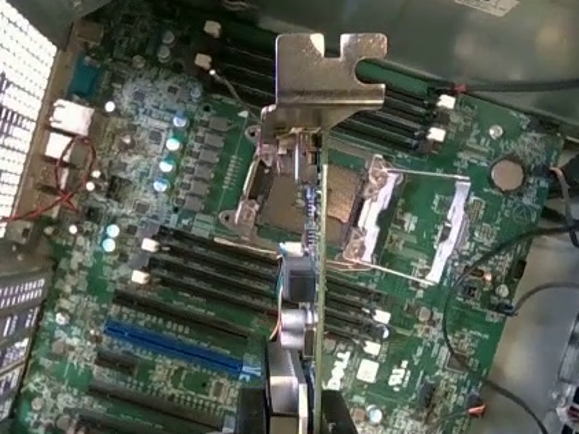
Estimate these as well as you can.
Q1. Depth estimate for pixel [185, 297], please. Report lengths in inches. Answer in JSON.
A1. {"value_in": 13.3}

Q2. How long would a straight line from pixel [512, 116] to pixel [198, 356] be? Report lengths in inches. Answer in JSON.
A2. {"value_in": 9.8}

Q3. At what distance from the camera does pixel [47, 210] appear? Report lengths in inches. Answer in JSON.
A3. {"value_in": 12.5}

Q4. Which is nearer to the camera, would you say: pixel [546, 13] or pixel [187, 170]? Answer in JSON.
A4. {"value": "pixel [546, 13]"}

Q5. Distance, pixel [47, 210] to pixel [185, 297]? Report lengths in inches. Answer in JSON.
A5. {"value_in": 3.9}

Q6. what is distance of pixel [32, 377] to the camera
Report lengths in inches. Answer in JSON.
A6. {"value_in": 13.1}

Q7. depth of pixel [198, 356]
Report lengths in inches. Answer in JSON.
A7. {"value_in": 13.0}

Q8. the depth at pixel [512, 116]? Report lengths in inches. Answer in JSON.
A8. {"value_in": 14.0}

